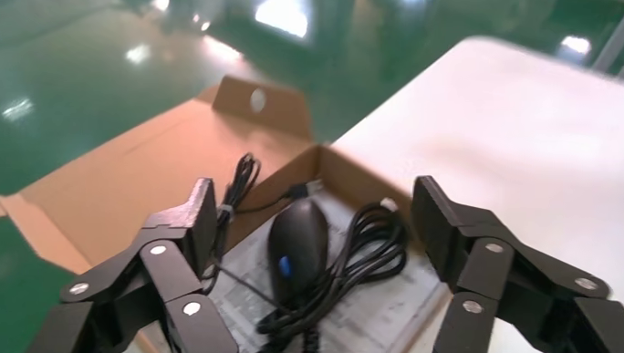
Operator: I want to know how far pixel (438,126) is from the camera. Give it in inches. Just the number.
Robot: 20.8
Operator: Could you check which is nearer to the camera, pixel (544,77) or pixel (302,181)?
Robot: pixel (302,181)
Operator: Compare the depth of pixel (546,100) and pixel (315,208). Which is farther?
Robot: pixel (546,100)
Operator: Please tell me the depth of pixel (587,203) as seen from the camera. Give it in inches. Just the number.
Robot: 17.4
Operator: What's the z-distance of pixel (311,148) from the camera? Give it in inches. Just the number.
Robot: 15.8
